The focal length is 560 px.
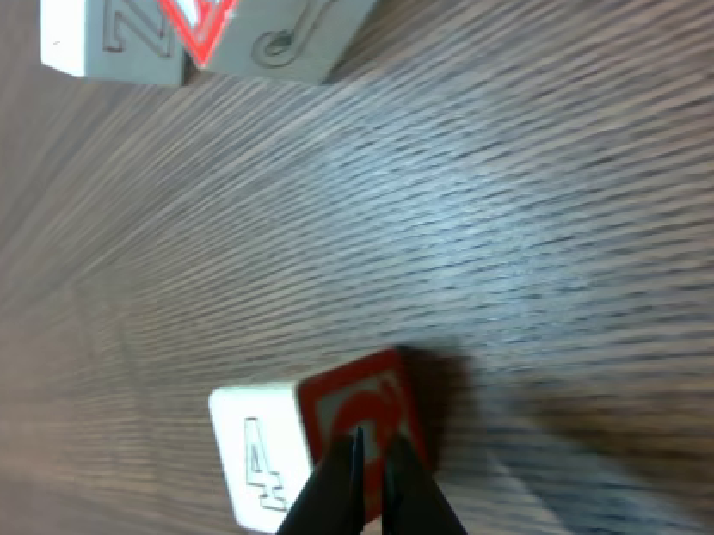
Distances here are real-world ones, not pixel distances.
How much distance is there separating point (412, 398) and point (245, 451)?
0.118ft

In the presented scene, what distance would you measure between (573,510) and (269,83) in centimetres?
11.5

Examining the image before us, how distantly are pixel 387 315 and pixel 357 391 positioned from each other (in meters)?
0.020

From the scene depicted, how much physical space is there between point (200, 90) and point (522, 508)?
135 millimetres

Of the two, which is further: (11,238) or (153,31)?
(11,238)

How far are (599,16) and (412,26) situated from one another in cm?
3.7

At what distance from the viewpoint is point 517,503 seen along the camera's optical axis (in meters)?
0.105

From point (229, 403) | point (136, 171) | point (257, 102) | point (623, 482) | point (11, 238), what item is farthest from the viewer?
point (11, 238)

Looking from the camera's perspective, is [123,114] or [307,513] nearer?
[307,513]

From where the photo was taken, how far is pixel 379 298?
123mm

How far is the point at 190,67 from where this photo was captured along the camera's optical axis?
0.163 m

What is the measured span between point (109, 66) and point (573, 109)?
0.123m

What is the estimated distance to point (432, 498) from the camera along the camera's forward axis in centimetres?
7.0

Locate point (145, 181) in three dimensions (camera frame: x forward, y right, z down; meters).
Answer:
(0.192, -0.072, -0.030)

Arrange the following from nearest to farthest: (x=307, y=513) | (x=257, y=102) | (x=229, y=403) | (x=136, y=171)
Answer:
1. (x=307, y=513)
2. (x=229, y=403)
3. (x=257, y=102)
4. (x=136, y=171)

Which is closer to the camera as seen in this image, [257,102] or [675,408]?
[675,408]

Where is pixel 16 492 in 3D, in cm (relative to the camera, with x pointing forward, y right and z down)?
(37.9, -22.7, 15.1)

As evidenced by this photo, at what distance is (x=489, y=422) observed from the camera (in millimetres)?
107

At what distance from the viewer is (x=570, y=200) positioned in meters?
0.090

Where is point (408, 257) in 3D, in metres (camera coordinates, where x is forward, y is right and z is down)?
(0.115, 0.011, -0.002)

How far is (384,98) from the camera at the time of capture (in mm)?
114

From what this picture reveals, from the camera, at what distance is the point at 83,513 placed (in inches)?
11.29

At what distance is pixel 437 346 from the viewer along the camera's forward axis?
4.46 inches
